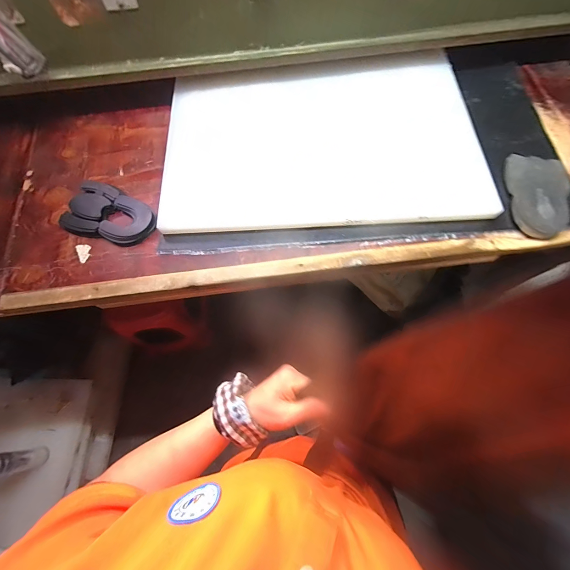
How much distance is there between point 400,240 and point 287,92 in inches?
19.70

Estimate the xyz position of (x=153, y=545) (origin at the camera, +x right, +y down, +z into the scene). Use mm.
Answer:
(-97, 191, 202)

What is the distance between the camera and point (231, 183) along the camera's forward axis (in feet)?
2.380

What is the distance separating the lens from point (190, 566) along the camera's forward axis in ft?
0.608

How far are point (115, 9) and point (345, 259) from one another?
2.253ft

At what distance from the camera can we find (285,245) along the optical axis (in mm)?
570

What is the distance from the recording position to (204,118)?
0.681 meters

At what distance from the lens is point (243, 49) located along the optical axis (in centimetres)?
64.1

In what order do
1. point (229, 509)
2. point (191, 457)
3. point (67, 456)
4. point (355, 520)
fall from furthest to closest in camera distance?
1. point (67, 456)
2. point (191, 457)
3. point (355, 520)
4. point (229, 509)

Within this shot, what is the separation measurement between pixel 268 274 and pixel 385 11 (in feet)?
2.078

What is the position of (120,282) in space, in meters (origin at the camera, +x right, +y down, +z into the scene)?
(-0.317, -0.006, 0.527)

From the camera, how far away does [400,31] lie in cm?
63.3

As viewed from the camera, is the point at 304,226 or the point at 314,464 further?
the point at 304,226

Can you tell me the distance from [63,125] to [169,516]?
0.930 meters

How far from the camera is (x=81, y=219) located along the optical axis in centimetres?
59.4

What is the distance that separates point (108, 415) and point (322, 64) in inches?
58.02

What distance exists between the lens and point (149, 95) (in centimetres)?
80.7

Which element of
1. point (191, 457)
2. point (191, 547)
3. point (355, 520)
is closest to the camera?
point (191, 547)

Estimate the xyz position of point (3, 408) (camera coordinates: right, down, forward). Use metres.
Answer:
(-1.131, 0.498, 1.106)

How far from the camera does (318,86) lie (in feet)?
2.325

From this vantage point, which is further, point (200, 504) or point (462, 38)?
point (462, 38)

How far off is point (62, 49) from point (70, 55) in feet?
0.050

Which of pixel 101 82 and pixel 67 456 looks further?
pixel 67 456
